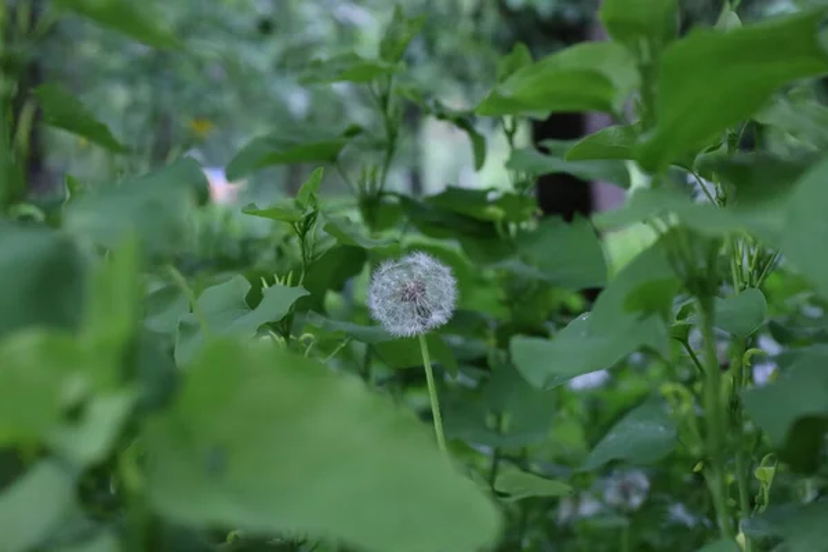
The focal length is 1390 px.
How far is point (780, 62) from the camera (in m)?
0.486
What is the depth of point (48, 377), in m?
0.423
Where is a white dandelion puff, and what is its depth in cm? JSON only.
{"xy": [413, 294], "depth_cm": 69.1}
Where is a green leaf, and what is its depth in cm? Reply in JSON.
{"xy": [703, 213], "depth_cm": 47.4}
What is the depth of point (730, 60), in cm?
48.3
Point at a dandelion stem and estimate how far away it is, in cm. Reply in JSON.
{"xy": [434, 396], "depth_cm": 63.8}
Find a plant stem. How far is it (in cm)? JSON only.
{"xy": [714, 417], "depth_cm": 50.7}
